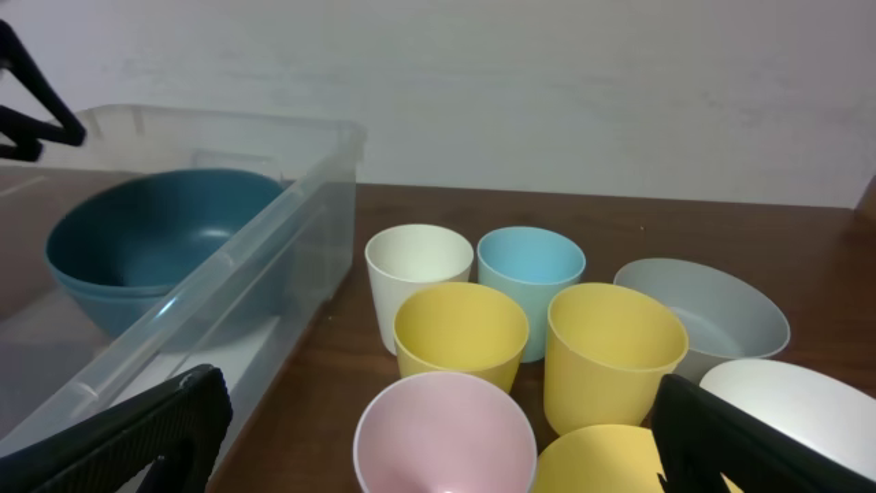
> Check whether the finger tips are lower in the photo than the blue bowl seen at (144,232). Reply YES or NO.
YES
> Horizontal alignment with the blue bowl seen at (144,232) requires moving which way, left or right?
left
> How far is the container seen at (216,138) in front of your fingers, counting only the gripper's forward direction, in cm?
approximately 34.3 cm
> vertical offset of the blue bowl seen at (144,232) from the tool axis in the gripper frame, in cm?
7.4 cm down
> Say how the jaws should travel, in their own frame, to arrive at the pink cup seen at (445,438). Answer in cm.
0.5 cm right; 11.6 cm down; 9.6 cm forward
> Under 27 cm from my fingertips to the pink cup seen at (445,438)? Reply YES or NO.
YES
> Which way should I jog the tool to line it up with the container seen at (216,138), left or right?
left
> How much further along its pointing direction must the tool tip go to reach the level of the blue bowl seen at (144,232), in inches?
approximately 10.7 in
